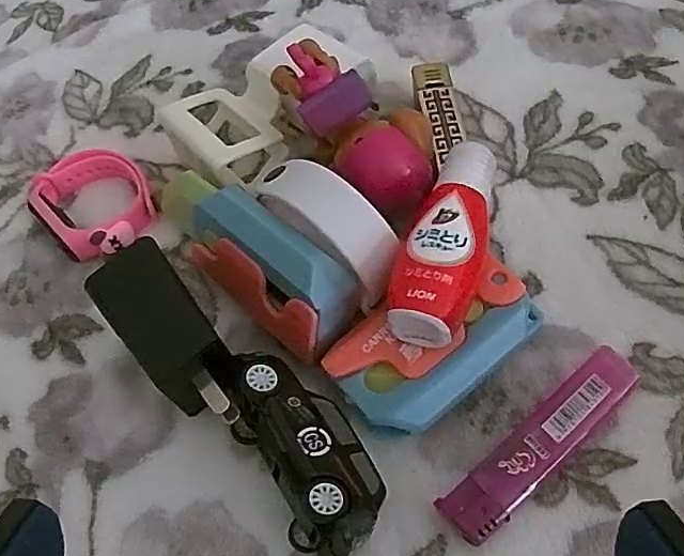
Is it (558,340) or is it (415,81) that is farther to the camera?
(415,81)

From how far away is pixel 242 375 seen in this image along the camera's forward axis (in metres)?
0.203

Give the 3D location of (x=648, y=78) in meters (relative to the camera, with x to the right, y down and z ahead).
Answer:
(0.145, -0.096, 0.279)

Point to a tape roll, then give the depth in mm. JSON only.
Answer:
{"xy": [328, 215], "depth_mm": 212}

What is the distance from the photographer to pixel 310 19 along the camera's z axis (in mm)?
332

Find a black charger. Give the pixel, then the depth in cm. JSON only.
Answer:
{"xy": [154, 327], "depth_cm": 20.8}

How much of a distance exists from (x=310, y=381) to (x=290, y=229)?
54 mm

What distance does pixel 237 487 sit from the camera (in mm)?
216

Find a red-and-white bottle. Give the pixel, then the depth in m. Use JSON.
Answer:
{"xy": [442, 247], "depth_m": 0.203}

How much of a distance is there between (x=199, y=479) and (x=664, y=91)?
0.860 feet

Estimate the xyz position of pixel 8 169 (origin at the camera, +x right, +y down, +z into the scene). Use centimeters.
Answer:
(-17.8, -6.0, 31.7)

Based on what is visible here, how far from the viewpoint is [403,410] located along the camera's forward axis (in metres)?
0.201

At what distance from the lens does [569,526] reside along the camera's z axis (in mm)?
192

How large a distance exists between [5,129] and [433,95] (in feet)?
0.785

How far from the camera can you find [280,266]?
0.702 ft

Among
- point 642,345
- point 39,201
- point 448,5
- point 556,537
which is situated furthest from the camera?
point 448,5

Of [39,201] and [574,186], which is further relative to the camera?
[39,201]

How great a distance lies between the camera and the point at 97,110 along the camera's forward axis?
1.066ft

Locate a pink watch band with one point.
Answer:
[93, 206]

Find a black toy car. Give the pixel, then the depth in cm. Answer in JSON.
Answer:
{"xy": [307, 452], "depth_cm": 18.9}

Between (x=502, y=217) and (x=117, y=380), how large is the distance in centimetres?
16.4

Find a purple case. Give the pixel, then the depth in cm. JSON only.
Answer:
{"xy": [537, 445], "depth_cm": 19.7}

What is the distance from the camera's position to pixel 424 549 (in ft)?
0.645
